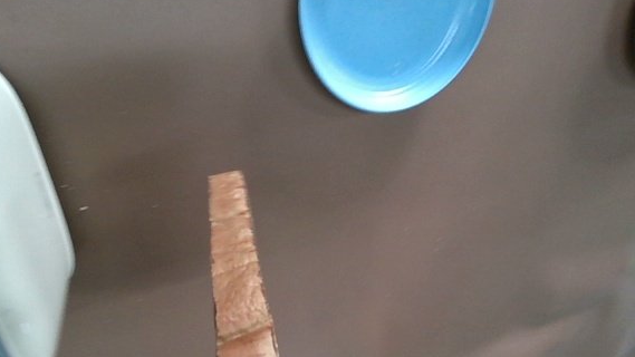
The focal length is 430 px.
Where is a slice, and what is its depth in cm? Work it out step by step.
Location: (242, 318)
Endpoints: (216, 335), (273, 330)
Apparent size = √((273 − 216)² + (335 − 330)²) = 57 px
Physical size ≈ 1.7 cm
Distance from the camera = focal length × physical size / apparent size = 430 × 1.7 / 57 = 12.8 cm
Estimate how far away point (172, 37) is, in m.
0.363
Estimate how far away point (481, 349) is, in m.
0.754
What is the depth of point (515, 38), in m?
0.471
